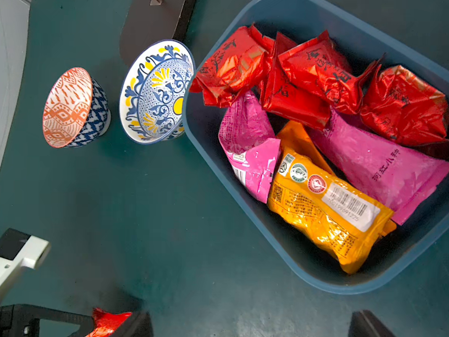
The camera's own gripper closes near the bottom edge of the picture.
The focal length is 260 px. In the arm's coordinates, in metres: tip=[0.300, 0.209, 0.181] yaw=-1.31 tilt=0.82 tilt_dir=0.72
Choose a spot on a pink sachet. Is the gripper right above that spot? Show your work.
Pink sachet: pixel (251, 145)
Spot straight below the gripper: (316, 287)
Offset right in the picture ~ -0.044 m
Offset up in the picture ~ 0.123 m
Picture right, in the arm's axes = (cos(yaw), sin(yaw)) = (cos(-1.31), sin(-1.31)) = (0.258, -0.966)
Picture up, in the arm's axes = (-sin(yaw), cos(yaw)) = (0.966, 0.258)
Move = offset right * picture right + offset up * picture up = -0.044 * (0.258, -0.966) + 0.123 * (0.966, 0.258) = (0.107, 0.074) m
Goal = tip + move = (0.300, 0.209) + (0.107, 0.074) = (0.407, 0.283) m
Length of the move = sqrt(0.107**2 + 0.074**2) = 0.130 m
Lined up (within 0.02 m)? 0.130 >= 0.02, so no
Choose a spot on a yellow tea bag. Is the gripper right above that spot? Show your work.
Yellow tea bag: pixel (343, 220)
Spot straight below the gripper: (316, 287)
Offset right in the picture ~ 0.032 m
Offset up in the picture ~ 0.051 m
Picture right, in the arm's axes = (cos(yaw), sin(yaw)) = (cos(-1.31), sin(-1.31)) = (0.258, -0.966)
Picture up, in the arm's axes = (-sin(yaw), cos(yaw)) = (0.966, 0.258)
Move = offset right * picture right + offset up * picture up = 0.032 * (0.258, -0.966) + 0.051 * (0.966, 0.258) = (0.058, -0.018) m
Goal = tip + move = (0.300, 0.209) + (0.058, -0.018) = (0.358, 0.191) m
Length of the move = sqrt(0.058**2 + (-0.018)**2) = 0.061 m
Lined up (within 0.02 m)? 0.061 >= 0.02, so no
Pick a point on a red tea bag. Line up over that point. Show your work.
Red tea bag: pixel (315, 67)
Spot straight below the gripper: (316, 287)
Offset right in the picture ~ 0.022 m
Offset up in the picture ~ 0.169 m
Picture right, in the arm's axes = (cos(yaw), sin(yaw)) = (cos(-1.31), sin(-1.31)) = (0.258, -0.966)
Picture up, in the arm's axes = (-sin(yaw), cos(yaw)) = (0.966, 0.258)
Move = offset right * picture right + offset up * picture up = 0.022 * (0.258, -0.966) + 0.169 * (0.966, 0.258) = (0.169, 0.022) m
Goal = tip + move = (0.300, 0.209) + (0.169, 0.022) = (0.469, 0.231) m
Length of the move = sqrt(0.169**2 + 0.022**2) = 0.170 m
Lined up already (within 0.02 m)? 0.170 >= 0.02, so no
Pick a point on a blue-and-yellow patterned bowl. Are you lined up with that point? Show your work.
Blue-and-yellow patterned bowl: pixel (162, 70)
Spot straight below the gripper: (316, 287)
Offset right in the picture ~ -0.174 m
Offset up in the picture ~ 0.249 m
Picture right, in the arm's axes = (cos(yaw), sin(yaw)) = (cos(-1.31), sin(-1.31)) = (0.258, -0.966)
Picture up, in the arm's axes = (-sin(yaw), cos(yaw)) = (0.966, 0.258)
Move = offset right * picture right + offset up * picture up = -0.174 * (0.258, -0.966) + 0.249 * (0.966, 0.258) = (0.196, 0.232) m
Goal = tip + move = (0.300, 0.209) + (0.196, 0.232) = (0.496, 0.441) m
Length of the move = sqrt(0.196**2 + 0.232**2) = 0.304 m
Lined up (within 0.02 m)? 0.304 >= 0.02, so no
